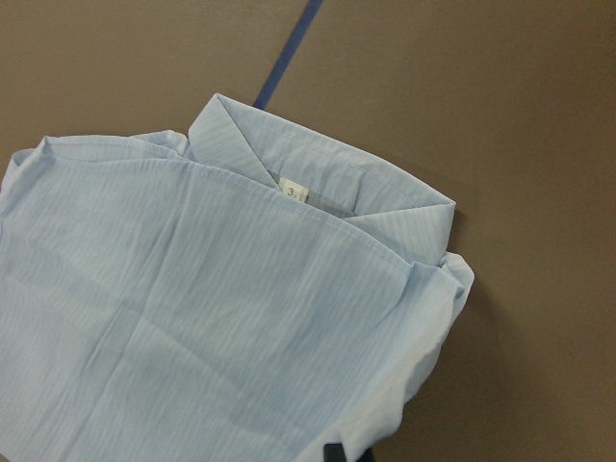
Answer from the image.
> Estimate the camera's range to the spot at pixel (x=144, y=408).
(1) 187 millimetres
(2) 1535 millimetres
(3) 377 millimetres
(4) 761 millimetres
(3)
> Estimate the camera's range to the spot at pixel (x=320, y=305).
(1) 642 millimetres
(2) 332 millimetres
(2)
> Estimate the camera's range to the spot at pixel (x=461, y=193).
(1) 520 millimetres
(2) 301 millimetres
(2)
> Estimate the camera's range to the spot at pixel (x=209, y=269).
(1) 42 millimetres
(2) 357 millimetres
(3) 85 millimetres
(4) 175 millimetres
(2)
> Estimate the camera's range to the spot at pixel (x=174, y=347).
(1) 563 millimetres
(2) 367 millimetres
(2)
